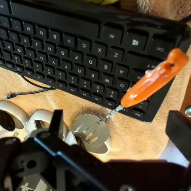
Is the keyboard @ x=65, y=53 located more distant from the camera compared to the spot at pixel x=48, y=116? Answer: No.
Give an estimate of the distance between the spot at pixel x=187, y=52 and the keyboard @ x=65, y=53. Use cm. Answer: 13.7 centimetres.
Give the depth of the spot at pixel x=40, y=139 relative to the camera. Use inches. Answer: 4.3 inches.
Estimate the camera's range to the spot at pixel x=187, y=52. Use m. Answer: 0.224 metres.
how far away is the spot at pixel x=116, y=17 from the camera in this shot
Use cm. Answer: 18.5 centimetres.
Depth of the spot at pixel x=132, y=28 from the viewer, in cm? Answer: 18.6 centimetres.
